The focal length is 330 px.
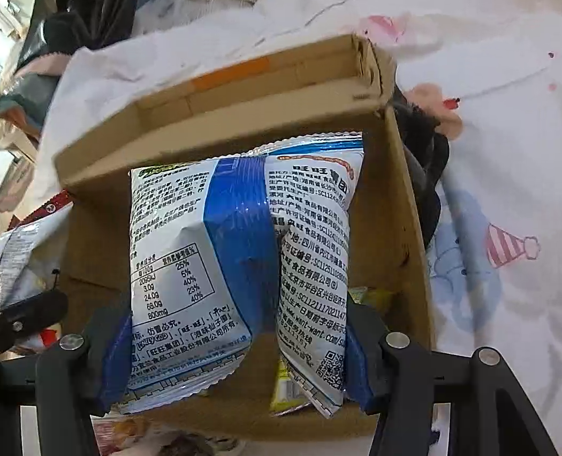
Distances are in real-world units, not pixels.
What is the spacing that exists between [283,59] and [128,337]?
33.8cm

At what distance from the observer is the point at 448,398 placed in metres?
0.073

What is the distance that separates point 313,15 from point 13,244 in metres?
0.590

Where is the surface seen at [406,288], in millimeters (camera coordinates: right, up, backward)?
(90, -44, -222)

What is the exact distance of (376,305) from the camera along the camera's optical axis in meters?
0.229

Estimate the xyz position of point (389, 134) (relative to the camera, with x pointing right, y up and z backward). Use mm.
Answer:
(66, 54, -184)

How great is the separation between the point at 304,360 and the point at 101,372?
5.5 cm

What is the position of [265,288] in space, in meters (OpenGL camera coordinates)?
(-0.004, -0.018, -0.094)

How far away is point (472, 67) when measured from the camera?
0.312 metres

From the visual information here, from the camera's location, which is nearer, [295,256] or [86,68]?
[295,256]

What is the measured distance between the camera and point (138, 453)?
238 millimetres

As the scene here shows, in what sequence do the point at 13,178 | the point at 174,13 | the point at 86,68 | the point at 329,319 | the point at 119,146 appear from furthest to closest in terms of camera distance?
the point at 13,178
the point at 174,13
the point at 86,68
the point at 119,146
the point at 329,319

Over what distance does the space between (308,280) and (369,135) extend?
0.151 metres

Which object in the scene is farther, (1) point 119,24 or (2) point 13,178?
(2) point 13,178

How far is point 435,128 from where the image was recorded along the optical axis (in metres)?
0.303

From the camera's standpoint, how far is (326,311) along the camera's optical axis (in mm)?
87

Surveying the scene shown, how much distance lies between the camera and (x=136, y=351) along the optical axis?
3.37 inches

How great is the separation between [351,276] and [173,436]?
206 mm

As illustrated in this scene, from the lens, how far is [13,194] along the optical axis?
5.947ft

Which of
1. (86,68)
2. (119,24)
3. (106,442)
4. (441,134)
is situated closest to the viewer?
(106,442)

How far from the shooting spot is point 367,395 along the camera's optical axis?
0.069 m

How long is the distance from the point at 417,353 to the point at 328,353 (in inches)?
0.96
